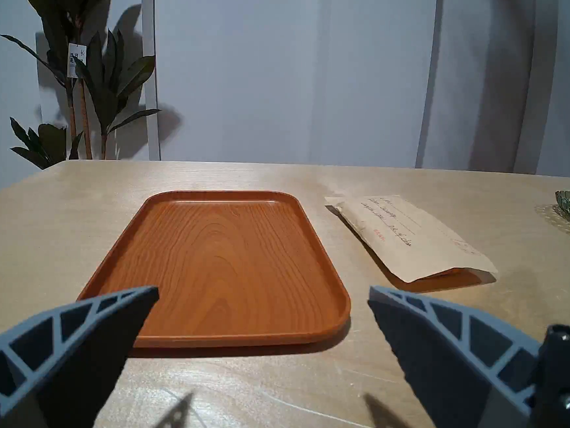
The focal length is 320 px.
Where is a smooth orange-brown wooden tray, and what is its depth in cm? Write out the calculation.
Pixel: (241, 270)
Edges: (95, 272), (332, 265)
Apparent size = √((332 - 95)² + (272 - 265)²) = 237 px
Physical size ≈ 17.3 cm
Depth = focal length · physical size / apparent size = 320 · 17.3 / 237 = 23.4 cm
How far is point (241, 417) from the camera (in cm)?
13.4
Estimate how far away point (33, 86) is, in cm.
148.2
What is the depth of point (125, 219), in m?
0.330
